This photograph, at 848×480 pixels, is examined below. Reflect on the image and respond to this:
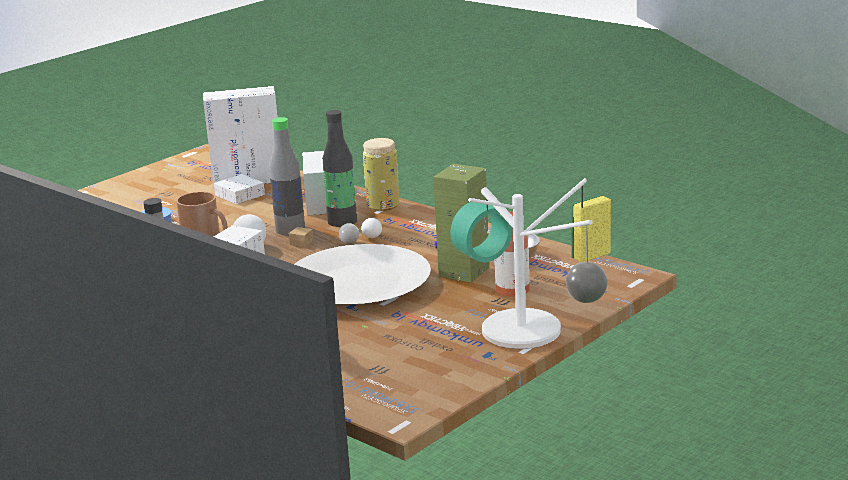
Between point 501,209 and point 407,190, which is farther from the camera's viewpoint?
point 407,190

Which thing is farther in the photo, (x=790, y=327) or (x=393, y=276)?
(x=790, y=327)

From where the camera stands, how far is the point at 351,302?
2428 millimetres

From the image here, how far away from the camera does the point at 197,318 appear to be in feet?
6.623

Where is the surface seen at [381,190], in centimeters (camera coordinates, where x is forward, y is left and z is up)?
(284.3, 8.7, 10.1)

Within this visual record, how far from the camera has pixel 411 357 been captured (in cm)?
226.6

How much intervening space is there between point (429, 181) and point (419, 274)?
2921mm

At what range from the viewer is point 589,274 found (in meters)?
2.109

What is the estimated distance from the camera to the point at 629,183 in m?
5.297

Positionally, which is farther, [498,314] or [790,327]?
[790,327]

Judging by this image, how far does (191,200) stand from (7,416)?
1.759ft

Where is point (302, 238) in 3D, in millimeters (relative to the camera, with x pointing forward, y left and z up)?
(2706, 235, 3)

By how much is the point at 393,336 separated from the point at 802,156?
352.0 cm

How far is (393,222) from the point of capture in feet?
9.207

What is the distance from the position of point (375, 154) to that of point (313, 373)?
101.0 centimetres

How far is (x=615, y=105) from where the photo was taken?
619.3 cm

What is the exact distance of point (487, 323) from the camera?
2334 mm
